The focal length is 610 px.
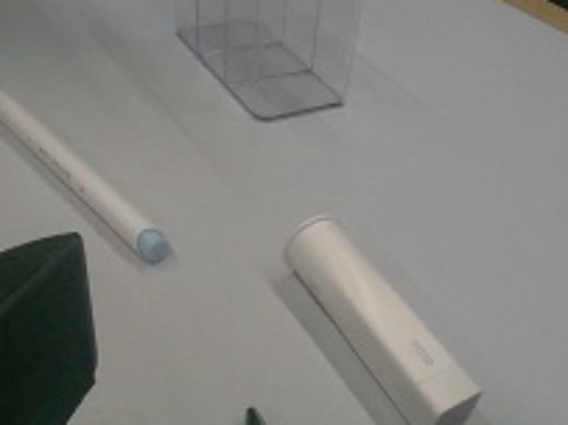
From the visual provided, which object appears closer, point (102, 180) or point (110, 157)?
point (102, 180)

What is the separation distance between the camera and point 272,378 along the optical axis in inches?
8.13

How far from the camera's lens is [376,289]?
21.0 centimetres

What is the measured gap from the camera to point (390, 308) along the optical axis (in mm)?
205

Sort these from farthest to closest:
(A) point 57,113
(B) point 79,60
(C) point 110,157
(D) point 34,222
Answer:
(B) point 79,60 > (A) point 57,113 > (C) point 110,157 > (D) point 34,222

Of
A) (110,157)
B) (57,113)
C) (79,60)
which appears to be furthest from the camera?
(79,60)

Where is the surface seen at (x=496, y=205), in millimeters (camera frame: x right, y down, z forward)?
(104, -3, 293)

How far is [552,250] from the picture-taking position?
0.270 metres

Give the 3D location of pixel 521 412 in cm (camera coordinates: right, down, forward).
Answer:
(8.1, 6.8, 20.2)

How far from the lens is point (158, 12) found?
0.437m

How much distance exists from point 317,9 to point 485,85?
5.78 inches

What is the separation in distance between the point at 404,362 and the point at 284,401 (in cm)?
4.2

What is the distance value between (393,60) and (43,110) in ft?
0.730

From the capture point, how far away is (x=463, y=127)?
1.145ft

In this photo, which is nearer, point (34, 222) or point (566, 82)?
point (34, 222)

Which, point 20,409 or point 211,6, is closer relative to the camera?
point 20,409

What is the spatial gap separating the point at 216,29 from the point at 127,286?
17.0 cm

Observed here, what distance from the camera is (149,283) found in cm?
23.7

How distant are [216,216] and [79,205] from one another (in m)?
0.059

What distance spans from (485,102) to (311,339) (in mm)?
223

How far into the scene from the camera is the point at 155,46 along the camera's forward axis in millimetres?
395

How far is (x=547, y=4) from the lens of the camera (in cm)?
58.5

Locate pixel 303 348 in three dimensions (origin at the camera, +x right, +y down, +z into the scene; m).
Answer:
(0.007, 0.049, 0.218)
